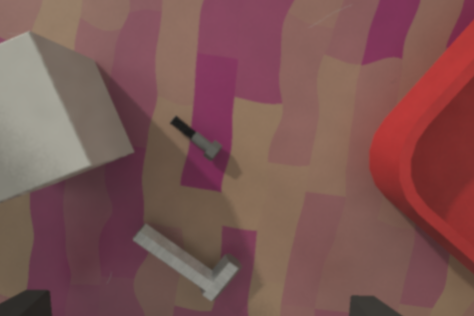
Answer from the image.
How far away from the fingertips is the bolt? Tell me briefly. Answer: 6.0 cm from the fingertips.
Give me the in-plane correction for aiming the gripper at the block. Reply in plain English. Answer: Needs 3.7 cm left and 6.7 cm up to point at the block.
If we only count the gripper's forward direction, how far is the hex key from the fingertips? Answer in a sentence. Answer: The hex key is 0.6 cm ahead.
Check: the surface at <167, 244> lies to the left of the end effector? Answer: yes
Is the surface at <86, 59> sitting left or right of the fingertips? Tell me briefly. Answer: Left, as far as I can tell.
